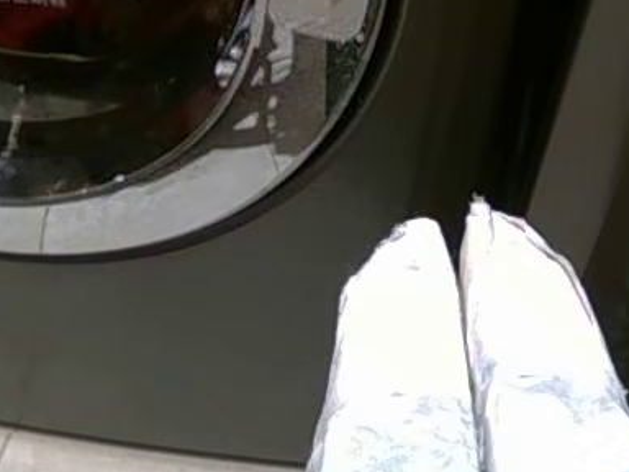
- camera range to the spot at pixel [354, 169] (metres): 0.66
- additional distance the spot at pixel [61, 146] beyond the spot at pixel [259, 2] (metres): 0.13
- deeper object, the spot at pixel [49, 297] vs the spot at pixel [202, 179]: spot at pixel [49, 297]
- the spot at pixel [280, 7] depth from viewpoint (metres): 0.57
- real distance the spot at pixel [202, 179] to the spot at pixel [349, 184] (metres): 0.09
- the spot at pixel [349, 184] distance from viewpoint (metres): 0.67
- 3D distance between the spot at pixel [259, 2] and the spot at pixel [280, 7] (metres): 0.01
